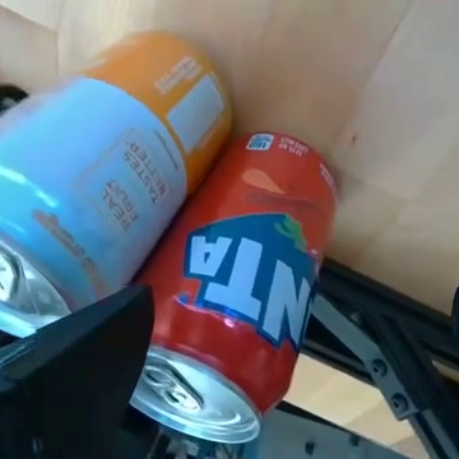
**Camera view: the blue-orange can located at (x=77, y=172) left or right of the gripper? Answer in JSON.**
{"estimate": "left"}

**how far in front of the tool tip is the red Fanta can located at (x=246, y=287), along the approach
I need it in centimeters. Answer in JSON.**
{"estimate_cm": 2.5}

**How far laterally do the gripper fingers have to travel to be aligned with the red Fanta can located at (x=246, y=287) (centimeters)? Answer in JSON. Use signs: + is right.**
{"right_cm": -1.2}

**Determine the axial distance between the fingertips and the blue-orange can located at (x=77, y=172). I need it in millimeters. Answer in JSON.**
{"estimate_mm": 19}

